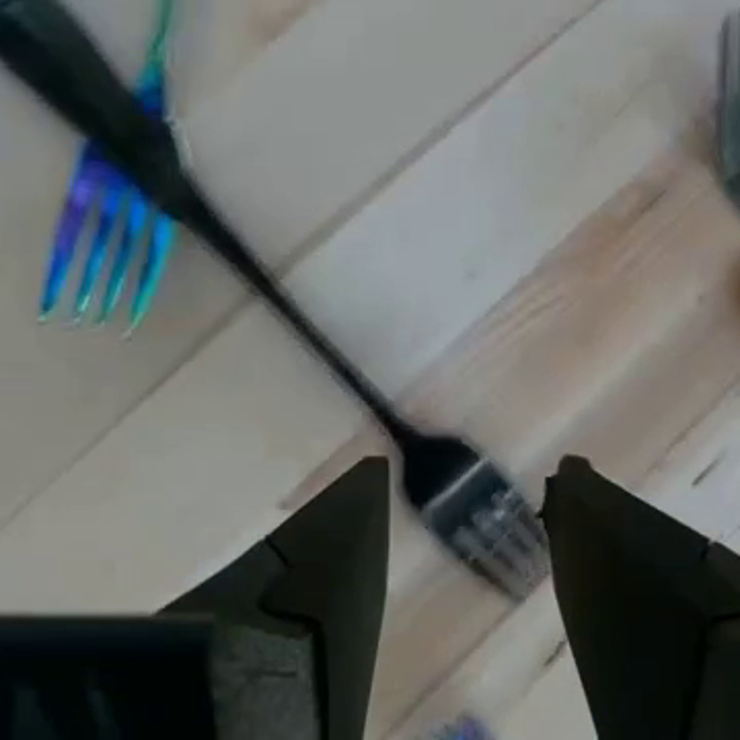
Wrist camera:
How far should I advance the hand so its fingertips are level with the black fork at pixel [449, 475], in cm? 6.6 centimetres.
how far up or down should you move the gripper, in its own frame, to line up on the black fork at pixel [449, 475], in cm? 3.5 centimetres down.
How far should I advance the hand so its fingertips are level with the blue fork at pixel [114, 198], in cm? 5.6 centimetres.
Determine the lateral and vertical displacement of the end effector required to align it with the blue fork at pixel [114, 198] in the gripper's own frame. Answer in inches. 3.0 inches to the left, then 1.6 inches up.
